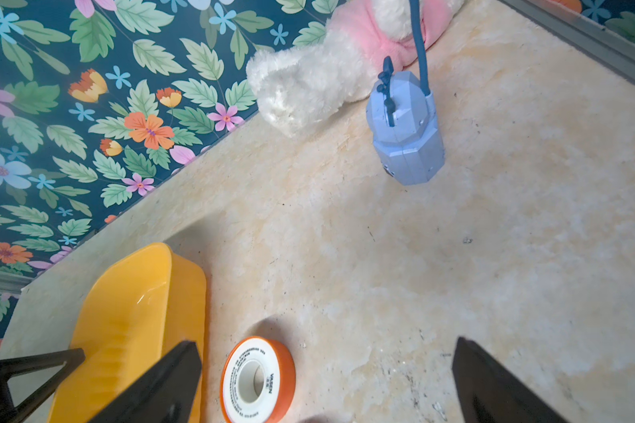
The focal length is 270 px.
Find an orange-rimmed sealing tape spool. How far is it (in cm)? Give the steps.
Location: (244, 379)
Edges: (221, 378), (293, 395)
Span in pixels = √((293 - 221)² + (395 - 378)²) = 74 px
Actual span ≈ 7.3 cm
Depth = focal length × actual span / span in pixels = 270 × 7.3 / 74 = 26.6 cm
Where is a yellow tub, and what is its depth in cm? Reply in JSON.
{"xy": [143, 311], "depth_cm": 38.6}
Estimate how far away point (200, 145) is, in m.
0.531
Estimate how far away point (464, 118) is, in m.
0.276
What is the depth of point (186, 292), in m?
0.310
